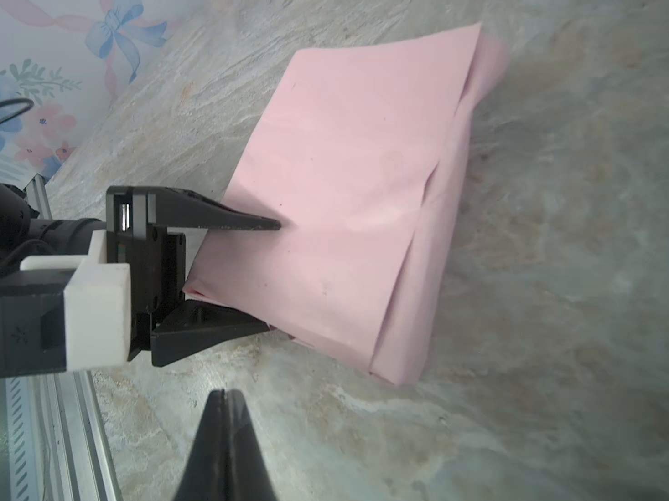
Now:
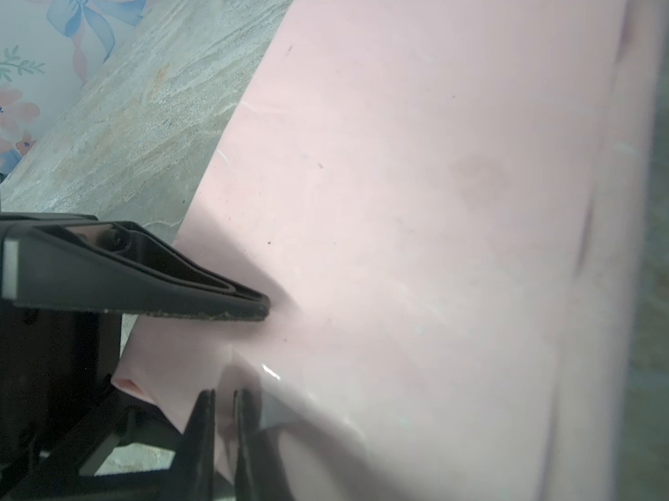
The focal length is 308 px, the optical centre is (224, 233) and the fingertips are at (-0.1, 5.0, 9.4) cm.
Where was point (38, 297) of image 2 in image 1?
[166, 221]
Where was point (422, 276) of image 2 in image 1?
[359, 211]
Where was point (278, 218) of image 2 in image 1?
[286, 189]
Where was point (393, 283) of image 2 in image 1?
[345, 218]
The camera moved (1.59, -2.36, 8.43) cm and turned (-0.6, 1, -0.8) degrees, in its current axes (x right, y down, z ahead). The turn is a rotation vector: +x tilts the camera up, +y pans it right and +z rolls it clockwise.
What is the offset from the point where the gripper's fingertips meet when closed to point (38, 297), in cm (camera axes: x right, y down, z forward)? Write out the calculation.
Match in image 1: (166, 221)
Lens distortion: small
Without the rotation = (166, 221) rotated by (0.6, -1, 0.8) degrees = (161, 217)
Shift in x = 161 - 38 = 123 px
Pixels from centre = 161 - 224 = -63 px
Depth = (focal length * move right - pixels from centre * move ahead) / shift = (308 * 1.59 - (-63) * 8.43) / 123 = (489.72 - (-531.09)) / 123 = 1020.81 / 123 = 8.3 cm
Right of the camera = (x - centre x) * depth / focal length = (38 - 224) * 8.3 / 308 = -5.0 cm
Down from the camera = (y - centre y) * depth / focal length = (297 - 233) * 8.3 / 308 = 1.7 cm
From the fingertips = (right, down, depth) - fingertips = (-5.0, 1.7, 8.3) - (-0.1, 5.0, 9.4) = (-4.9, -3.3, -1.1) cm
Between the fingers? no
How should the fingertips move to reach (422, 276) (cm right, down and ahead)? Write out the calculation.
Match in image 1: (359, 211)
Lens distortion: small
Without the rotation = (359, 211) rotated by (0.6, -1, 0.8) degrees = (353, 210)
Shift in x = 353 - 422 = -69 px
Pixels from centre = 353 - 224 = 129 px
Depth = (focal length * move right - pixels from centre * move ahead) / shift = (308 * 1.59 - 129 * 8.43) / (-69) = (489.72 - 1087.47) / (-69) = -597.75 / (-69) = 8.7 cm
Right of the camera = (x - centre x) * depth / focal length = (422 - 224) * 8.7 / 308 = 5.6 cm
Down from the camera = (y - centre y) * depth / focal length = (276 - 233) * 8.7 / 308 = 1.2 cm
From the fingertips = (right, down, depth) - fingertips = (5.6, 1.2, 8.7) - (-0.1, 5.0, 9.4) = (5.7, -3.8, -0.7) cm
Between the fingers? no
